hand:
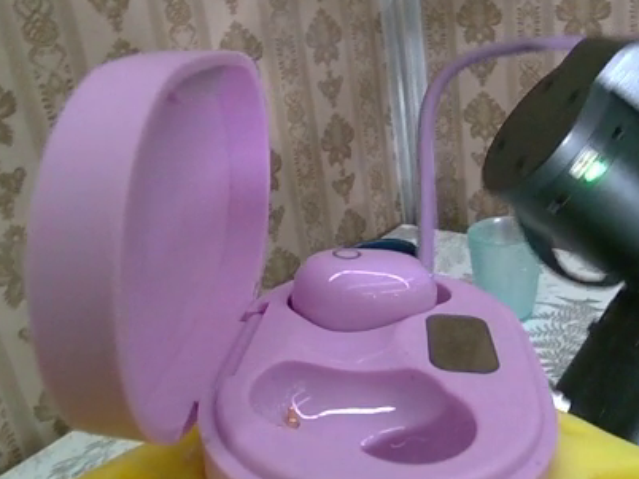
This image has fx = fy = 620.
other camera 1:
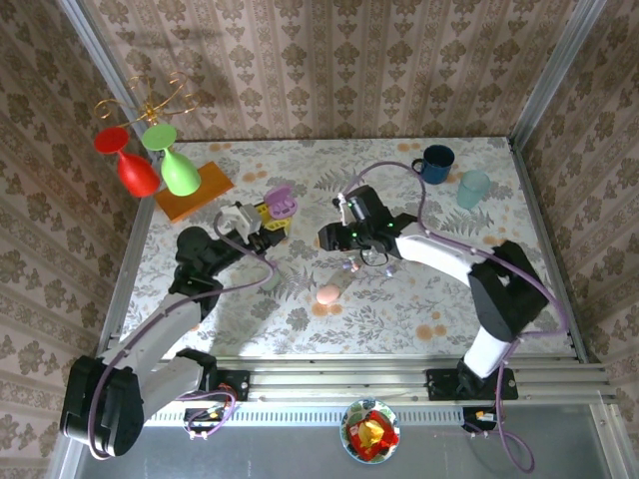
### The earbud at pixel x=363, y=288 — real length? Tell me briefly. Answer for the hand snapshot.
My estimate is 2 centimeters.

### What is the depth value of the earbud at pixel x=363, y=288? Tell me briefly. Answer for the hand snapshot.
Its depth is about 8 centimeters.

